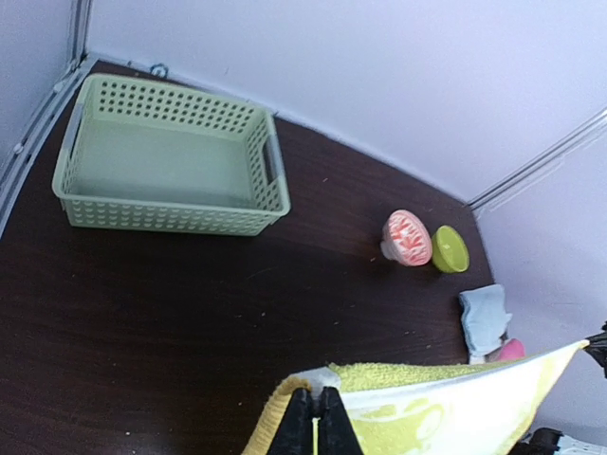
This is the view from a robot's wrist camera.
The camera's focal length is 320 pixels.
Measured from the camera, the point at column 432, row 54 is 55.3 cm away.
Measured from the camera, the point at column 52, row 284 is 28.5 cm away.
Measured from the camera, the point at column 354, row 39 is 52.6 cm away.
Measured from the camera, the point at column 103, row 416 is 25.7 cm away.
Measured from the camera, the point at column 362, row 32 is 51.3 cm away.
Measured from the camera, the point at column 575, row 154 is 72.8 cm away.
